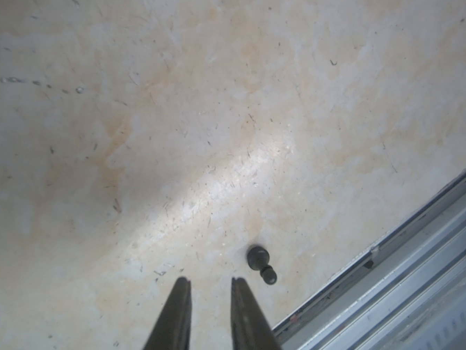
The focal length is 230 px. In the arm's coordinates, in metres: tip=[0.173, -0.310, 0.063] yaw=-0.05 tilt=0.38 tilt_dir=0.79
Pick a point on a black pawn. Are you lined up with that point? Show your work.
Black pawn: at (257, 255)
Where the gripper would land: (180, 223)
Offset right in the picture ≈ 0.049 m
Offset up in the picture ≈ -0.026 m
Picture right, in the arm's axes = (cos(yaw), sin(yaw)) = (cos(-0.05), sin(-0.05)) = (0.999, -0.050)
Picture up, in the arm's axes = (-sin(yaw), cos(yaw)) = (0.050, 0.999)
Move = offset right × picture right + offset up × picture up = 0.049 × (0.999, -0.050) + (-0.026) × (0.050, 0.999) = (0.048, -0.028) m
New position = tip + move = (0.173, -0.310) + (0.048, -0.028) = (0.221, -0.338) m
Length of the move = √(0.048² + (-0.028)²) = 0.056 m
Lined up (within 0.02 m)? 0.056 ≥ 0.02, so no
